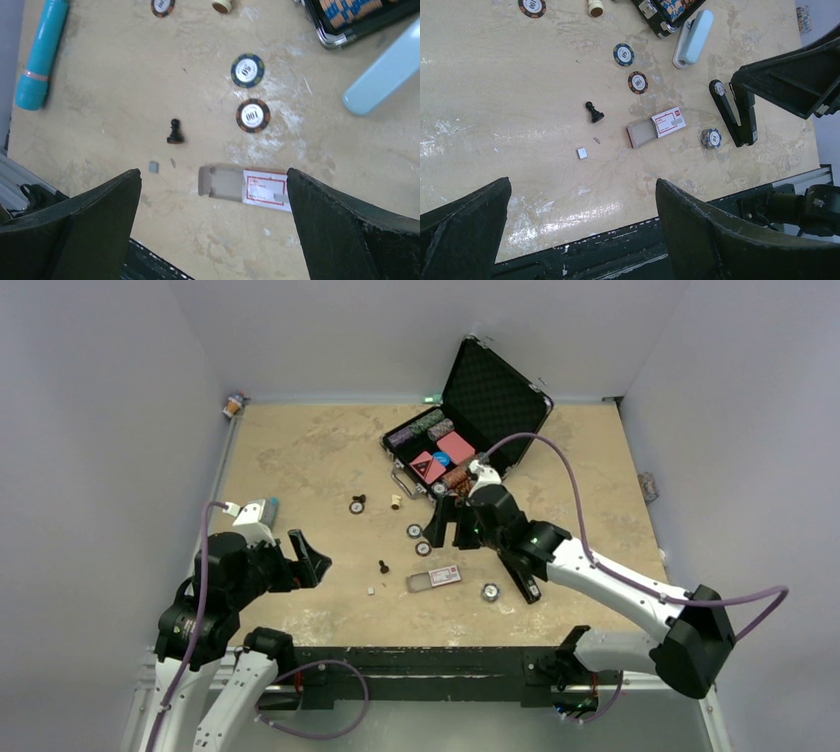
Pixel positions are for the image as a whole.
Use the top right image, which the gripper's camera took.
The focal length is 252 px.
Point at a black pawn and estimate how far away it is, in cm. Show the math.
Position in the image: (595, 112)
Edges: (589, 101), (598, 120)
Size in pixels = √((598 − 589)² + (120 − 101)²) = 21 px
Real size ≈ 3.3 cm
Depth = focal length × real size / size in pixels = 252 × 3.3 / 21 = 39.6 cm
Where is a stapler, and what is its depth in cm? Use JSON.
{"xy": [733, 114], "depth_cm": 51.2}
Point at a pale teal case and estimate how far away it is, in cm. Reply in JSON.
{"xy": [694, 38], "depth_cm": 44.0}
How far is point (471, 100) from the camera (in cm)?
31.6
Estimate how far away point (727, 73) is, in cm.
53.8
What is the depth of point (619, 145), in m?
0.41
